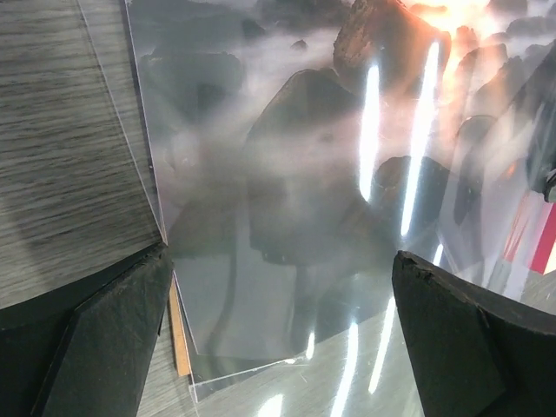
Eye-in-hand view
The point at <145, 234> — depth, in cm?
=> Approx. 15.0 centimeters
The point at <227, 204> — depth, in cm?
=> Approx. 15.8 centimeters
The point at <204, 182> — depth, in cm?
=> Approx. 15.0 centimeters
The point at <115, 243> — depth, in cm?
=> Approx. 14.5 centimeters
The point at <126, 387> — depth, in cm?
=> Approx. 11.0 centimeters
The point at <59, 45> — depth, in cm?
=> Approx. 11.6 centimeters
